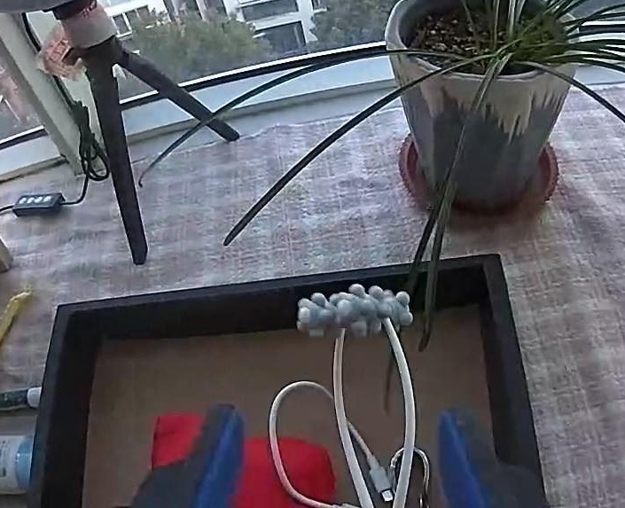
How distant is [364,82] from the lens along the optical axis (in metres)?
0.51

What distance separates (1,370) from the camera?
418 mm

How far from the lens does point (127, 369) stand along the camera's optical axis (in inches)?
15.60

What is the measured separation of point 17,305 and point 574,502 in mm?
473

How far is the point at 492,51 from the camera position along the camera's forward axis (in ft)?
1.07

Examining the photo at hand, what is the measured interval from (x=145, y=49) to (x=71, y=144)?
121 millimetres

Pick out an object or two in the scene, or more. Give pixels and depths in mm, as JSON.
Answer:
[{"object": "tripod", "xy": [103, 106], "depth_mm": 383}, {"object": "potted plant", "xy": [480, 103], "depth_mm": 300}, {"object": "white massager", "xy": [383, 484], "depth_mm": 307}]

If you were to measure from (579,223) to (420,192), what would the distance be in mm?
131

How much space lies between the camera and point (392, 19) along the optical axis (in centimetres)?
35.0

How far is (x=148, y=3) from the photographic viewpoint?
467 millimetres

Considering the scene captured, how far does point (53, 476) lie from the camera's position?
0.32 metres

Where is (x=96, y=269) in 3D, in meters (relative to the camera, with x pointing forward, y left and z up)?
(0.459, 0.191, -0.013)

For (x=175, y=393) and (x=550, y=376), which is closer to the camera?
(x=550, y=376)

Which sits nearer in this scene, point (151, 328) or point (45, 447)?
point (45, 447)

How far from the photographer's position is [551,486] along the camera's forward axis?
0.30 metres

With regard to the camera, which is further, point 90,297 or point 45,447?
point 90,297

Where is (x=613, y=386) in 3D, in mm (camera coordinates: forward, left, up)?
(323, -202, -88)

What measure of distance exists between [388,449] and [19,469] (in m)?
0.26
